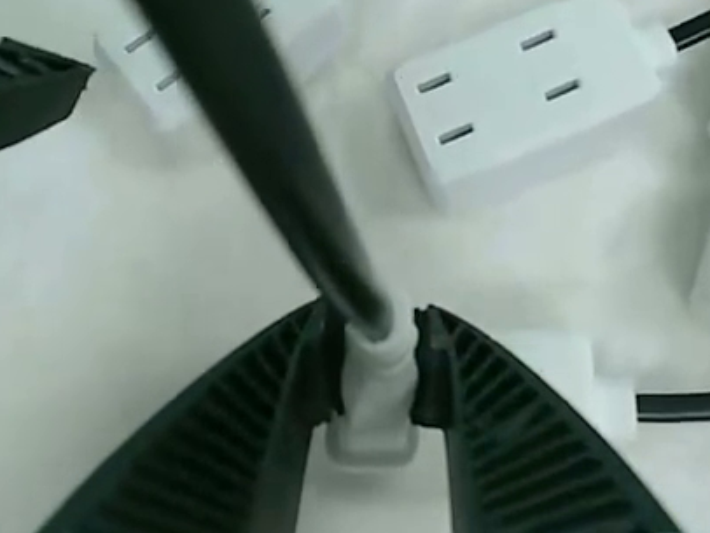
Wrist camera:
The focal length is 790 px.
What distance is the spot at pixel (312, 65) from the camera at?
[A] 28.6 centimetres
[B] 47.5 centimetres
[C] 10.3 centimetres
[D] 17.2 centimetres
[D] 17.2 centimetres
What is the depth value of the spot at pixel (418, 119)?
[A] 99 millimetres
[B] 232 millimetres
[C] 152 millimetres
[C] 152 millimetres
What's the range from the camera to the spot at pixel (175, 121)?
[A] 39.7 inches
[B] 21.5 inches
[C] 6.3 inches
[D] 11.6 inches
[C] 6.3 inches
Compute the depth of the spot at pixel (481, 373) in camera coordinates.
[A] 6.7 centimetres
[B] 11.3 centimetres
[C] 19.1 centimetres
[B] 11.3 centimetres
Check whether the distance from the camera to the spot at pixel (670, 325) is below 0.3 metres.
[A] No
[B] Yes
[B] Yes
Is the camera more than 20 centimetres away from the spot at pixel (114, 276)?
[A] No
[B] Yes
[A] No
